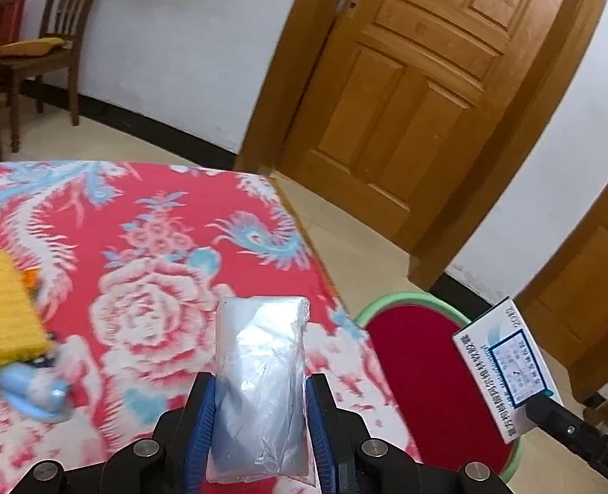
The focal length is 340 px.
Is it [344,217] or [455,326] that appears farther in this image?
[344,217]

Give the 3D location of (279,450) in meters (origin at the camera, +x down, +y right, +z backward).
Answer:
(0.066, -0.007, -0.098)

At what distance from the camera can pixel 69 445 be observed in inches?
5.07

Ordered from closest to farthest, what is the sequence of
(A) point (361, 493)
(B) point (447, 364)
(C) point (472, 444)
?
1. (A) point (361, 493)
2. (C) point (472, 444)
3. (B) point (447, 364)

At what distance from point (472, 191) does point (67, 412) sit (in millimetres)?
1388

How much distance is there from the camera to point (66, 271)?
0.212m

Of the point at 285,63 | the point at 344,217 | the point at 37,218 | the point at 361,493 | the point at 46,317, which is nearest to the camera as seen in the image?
the point at 361,493

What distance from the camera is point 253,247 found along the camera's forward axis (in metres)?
0.317

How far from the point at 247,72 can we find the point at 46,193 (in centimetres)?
116.3

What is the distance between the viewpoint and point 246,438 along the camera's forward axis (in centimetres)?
9.8

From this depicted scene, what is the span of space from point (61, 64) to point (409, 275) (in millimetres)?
1855

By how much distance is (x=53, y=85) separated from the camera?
1.411 metres

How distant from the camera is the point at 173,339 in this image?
0.211 meters

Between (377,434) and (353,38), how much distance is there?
1.486 m

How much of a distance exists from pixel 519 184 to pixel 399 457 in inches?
52.44

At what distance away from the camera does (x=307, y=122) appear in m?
1.516

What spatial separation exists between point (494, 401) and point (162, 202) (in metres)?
0.332

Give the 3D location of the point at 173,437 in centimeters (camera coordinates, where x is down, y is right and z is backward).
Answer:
(4.8, -3.3, -7.3)

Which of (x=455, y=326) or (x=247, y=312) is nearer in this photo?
(x=247, y=312)

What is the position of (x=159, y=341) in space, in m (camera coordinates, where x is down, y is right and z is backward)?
(0.061, -0.095, -0.206)

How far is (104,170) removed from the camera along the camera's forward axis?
32.0 cm

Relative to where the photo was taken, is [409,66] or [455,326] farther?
[409,66]

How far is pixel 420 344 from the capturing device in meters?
0.430
